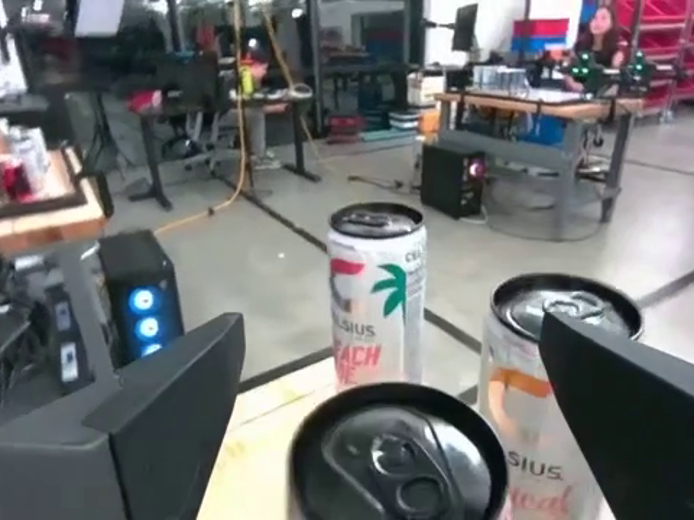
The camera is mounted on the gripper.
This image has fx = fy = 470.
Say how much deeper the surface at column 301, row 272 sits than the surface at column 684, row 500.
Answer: about 2651 millimeters
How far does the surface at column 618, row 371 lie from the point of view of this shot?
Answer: about 80 millimeters
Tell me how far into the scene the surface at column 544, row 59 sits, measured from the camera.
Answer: about 3330 millimeters
